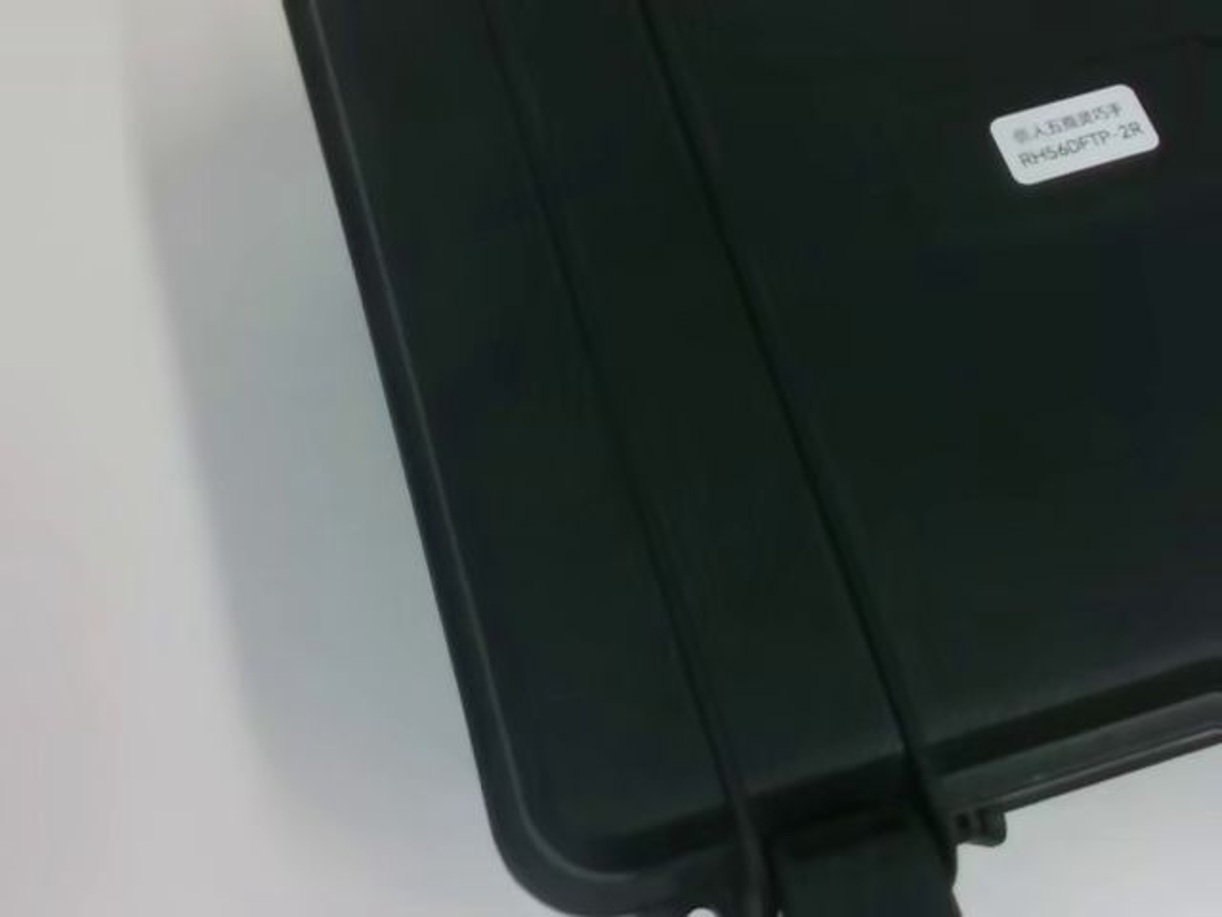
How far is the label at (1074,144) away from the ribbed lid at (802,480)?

That's roughly 8.2 centimetres.

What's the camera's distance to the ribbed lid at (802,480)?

Maybe 19.6 centimetres.

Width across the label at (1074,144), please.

I'd say 1.4 centimetres.

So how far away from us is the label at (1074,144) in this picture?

Roughly 21.4 centimetres.

